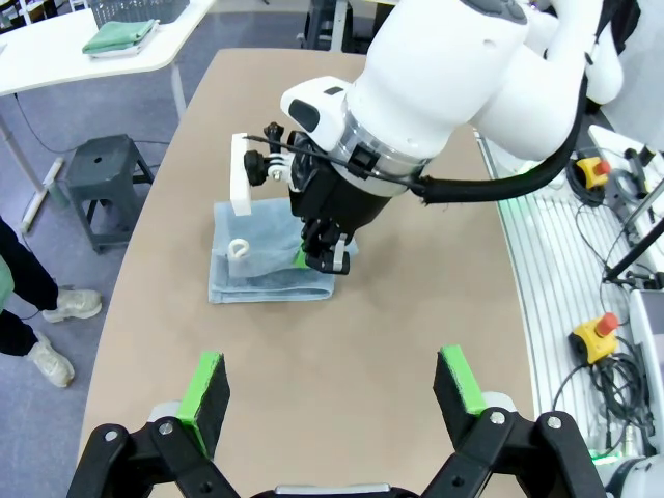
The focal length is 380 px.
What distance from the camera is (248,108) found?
2.308 ft

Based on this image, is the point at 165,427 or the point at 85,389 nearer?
the point at 165,427

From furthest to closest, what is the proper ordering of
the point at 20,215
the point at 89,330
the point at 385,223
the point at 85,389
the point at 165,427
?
the point at 20,215 > the point at 89,330 > the point at 85,389 > the point at 385,223 > the point at 165,427

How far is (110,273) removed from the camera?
1446mm

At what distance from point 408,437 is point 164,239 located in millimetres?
439

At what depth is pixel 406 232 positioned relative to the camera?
57.2 cm

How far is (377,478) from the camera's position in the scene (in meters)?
0.385

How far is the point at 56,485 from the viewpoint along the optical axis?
955 millimetres

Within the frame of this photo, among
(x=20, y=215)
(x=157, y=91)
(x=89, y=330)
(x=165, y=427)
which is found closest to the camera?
(x=165, y=427)

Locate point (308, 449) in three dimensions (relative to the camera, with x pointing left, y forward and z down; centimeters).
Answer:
(2.6, 39.8, 22.5)

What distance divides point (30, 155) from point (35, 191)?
49.0cm

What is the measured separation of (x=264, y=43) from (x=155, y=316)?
8.849 feet

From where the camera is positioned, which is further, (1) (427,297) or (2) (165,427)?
(1) (427,297)

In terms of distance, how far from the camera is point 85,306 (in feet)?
4.182

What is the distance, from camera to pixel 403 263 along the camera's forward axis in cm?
54.3

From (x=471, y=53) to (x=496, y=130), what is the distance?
8.8 cm

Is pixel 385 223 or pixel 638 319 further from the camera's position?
pixel 638 319

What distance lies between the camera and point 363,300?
0.507 metres

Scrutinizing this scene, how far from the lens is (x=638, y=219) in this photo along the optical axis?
794 mm

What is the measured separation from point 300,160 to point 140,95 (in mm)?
2392

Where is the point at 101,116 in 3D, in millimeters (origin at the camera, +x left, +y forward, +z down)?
(1473, 1987, -892)

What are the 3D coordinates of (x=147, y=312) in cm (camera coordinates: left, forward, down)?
(24.9, 46.8, 7.7)

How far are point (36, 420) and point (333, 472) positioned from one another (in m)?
1.425
